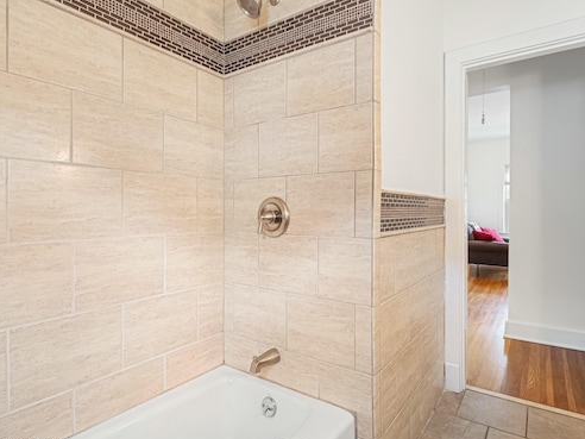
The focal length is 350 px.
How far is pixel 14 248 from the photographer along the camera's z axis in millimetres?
1130

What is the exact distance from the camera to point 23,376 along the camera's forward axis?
1.15m

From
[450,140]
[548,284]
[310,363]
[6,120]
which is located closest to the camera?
[6,120]

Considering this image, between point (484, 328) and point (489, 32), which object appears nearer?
point (489, 32)

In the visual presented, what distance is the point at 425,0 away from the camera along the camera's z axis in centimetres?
177

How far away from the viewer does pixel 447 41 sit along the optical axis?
2055 mm

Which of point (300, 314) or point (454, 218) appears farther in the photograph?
point (454, 218)

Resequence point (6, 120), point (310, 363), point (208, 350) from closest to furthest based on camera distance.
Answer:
point (6, 120) → point (310, 363) → point (208, 350)

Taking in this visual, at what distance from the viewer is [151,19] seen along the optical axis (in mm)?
1457

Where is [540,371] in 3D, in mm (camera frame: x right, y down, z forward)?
(1714, 1050, 2269)

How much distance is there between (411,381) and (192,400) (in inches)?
38.9

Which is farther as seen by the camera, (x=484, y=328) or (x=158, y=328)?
(x=484, y=328)

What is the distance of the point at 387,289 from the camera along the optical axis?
53.3 inches

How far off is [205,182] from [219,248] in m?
0.33

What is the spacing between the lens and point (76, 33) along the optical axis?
125 centimetres

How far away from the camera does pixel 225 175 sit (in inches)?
69.0

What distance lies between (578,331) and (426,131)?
2254 mm

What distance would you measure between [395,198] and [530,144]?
7.24 feet

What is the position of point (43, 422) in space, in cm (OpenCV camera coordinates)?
(-80, 65, 119)

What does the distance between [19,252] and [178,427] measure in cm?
88

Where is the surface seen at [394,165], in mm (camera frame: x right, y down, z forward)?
(436, -228, 1438)

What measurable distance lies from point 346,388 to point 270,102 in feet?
4.06

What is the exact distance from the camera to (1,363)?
1.11 meters
